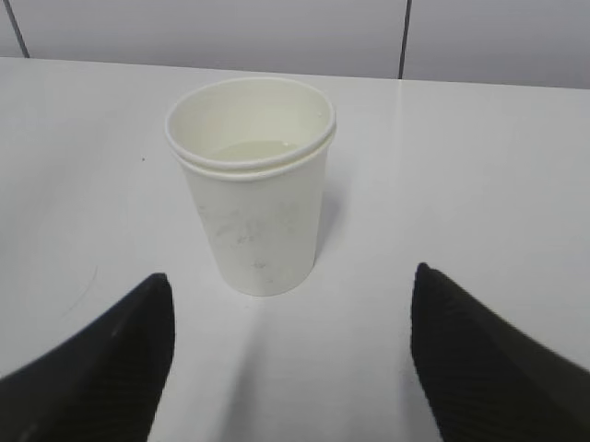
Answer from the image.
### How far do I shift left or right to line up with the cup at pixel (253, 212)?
Left: 1.4 cm

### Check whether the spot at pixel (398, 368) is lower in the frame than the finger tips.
Yes

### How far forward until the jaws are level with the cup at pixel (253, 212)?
About 6.5 cm

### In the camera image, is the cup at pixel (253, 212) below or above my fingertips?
Above

